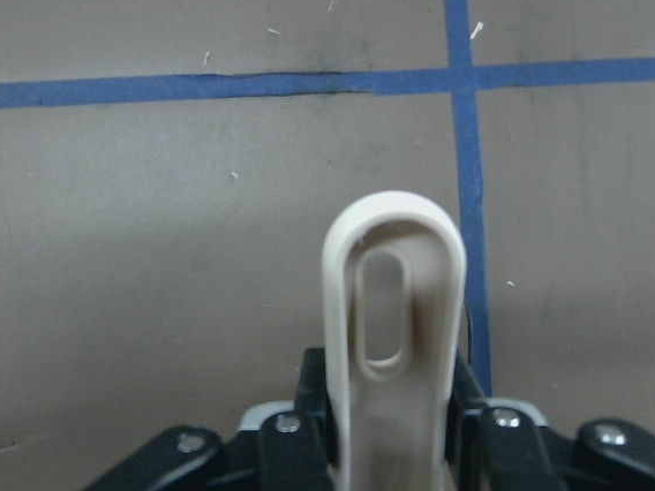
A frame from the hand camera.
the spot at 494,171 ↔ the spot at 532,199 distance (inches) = 0.8
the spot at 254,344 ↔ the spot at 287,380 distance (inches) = 0.8
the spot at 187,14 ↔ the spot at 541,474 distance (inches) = 8.1
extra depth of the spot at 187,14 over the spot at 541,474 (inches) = 5.3
